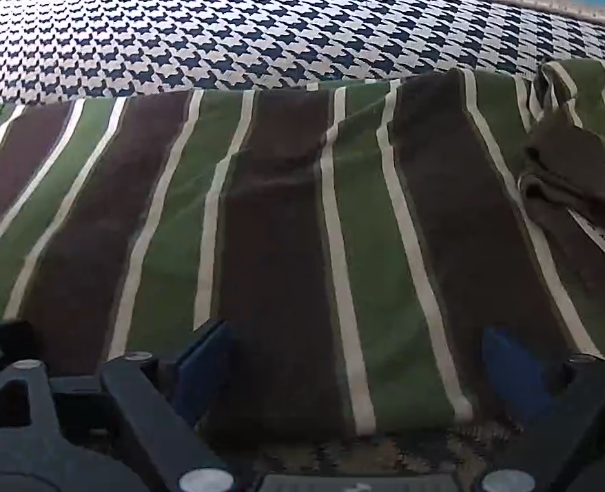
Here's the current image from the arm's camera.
Compared to point (415,397), how much farther from the lens is point (415,149)?
[1] 115 mm
[2] 78 mm
[3] 254 mm
[4] 171 mm
2
Point (114,131) — depth?
[1] 1107 mm
[2] 259 mm
[3] 125 mm
[4] 535 mm
2
In this picture, how far from the camera is the striped shirt near (325,229)?
[1] 120 mm
[2] 45 mm
[3] 74 mm
[4] 196 mm
4
Tell me how far it is between the striped shirt near (325,229) and point (114,131).
[1] 89 mm
[2] 138 mm
2
Is it point (29,55) or point (599,304) that's closer to the camera?
[1] point (599,304)
[2] point (29,55)
1
What's the z-distance of point (373,385) from the camera?
[1] 98 mm
[2] 149 mm
2
How far off is point (590,313) from whoever took this picture?
[1] 230 mm
[2] 156 mm
2
Work out how far point (590,313) is from point (599,304). Give it in millimeters.
5 mm
